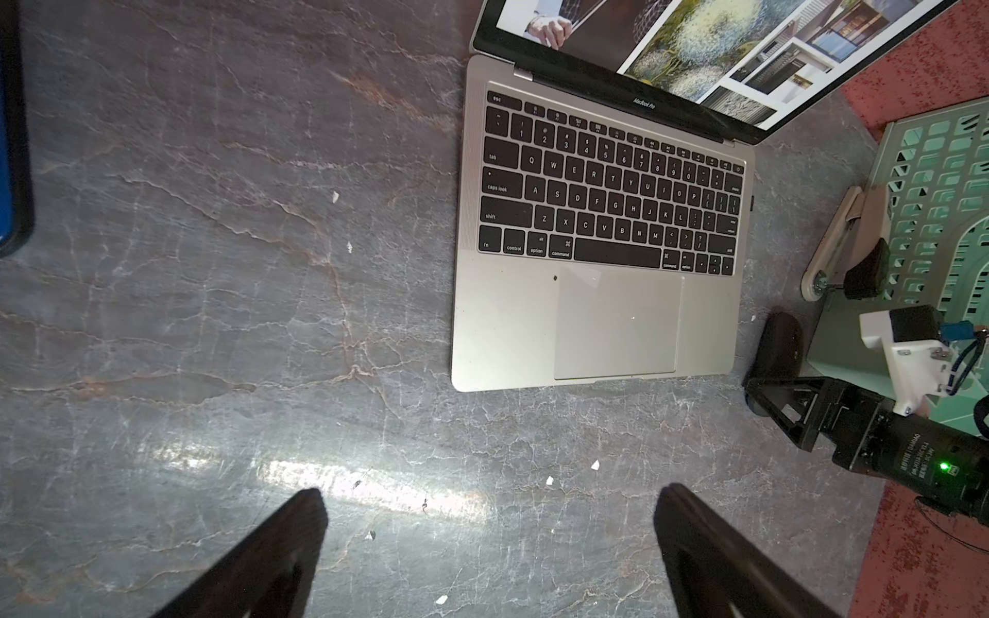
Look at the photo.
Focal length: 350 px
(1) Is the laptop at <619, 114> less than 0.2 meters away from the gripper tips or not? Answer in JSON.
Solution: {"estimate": false}
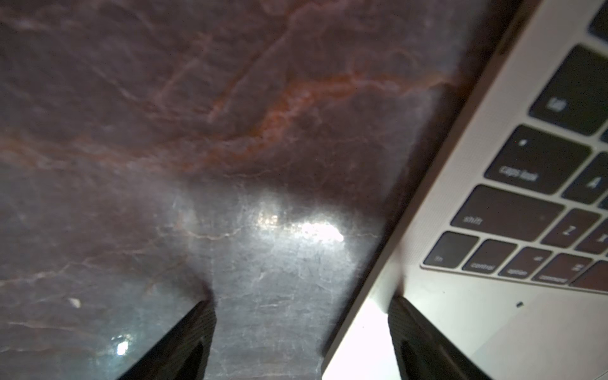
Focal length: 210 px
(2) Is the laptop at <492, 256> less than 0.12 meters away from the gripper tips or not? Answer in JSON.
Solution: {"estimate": true}
